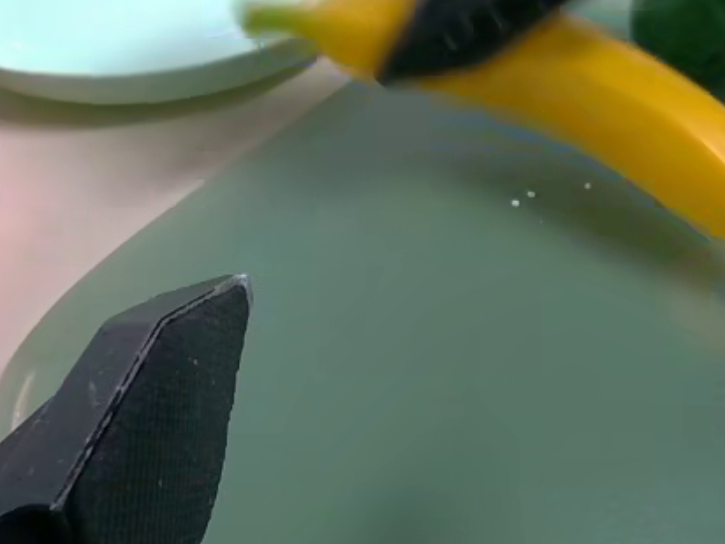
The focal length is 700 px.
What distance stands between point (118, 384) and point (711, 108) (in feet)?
0.566

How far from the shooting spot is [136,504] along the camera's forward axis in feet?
0.227

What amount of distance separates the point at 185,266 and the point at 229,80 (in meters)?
0.083

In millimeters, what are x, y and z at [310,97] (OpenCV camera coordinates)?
(-19, -65, 257)

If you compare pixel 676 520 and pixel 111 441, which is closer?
pixel 111 441

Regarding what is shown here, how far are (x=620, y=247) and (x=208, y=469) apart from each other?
14.9 cm

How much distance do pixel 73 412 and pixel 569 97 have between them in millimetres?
160

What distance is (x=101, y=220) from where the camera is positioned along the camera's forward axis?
8.66 inches

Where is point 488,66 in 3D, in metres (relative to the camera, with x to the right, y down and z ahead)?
(0.035, -0.058, 0.190)

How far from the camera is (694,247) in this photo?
0.644 feet

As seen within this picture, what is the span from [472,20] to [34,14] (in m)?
0.208

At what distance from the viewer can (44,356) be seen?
0.605 ft

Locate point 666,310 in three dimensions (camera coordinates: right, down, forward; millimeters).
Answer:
(83, 11, 183)

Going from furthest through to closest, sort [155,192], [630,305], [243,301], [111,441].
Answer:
[155,192]
[630,305]
[243,301]
[111,441]

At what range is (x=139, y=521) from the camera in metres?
0.069

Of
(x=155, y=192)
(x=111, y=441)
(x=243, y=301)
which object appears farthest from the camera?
(x=155, y=192)

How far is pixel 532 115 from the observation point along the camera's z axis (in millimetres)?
199

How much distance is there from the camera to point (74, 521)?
61 mm

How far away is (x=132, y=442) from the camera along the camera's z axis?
2.72 inches

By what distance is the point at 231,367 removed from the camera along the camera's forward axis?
0.096m

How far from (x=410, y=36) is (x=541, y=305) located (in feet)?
0.262

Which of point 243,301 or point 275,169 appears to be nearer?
point 243,301

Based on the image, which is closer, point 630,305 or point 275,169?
point 630,305
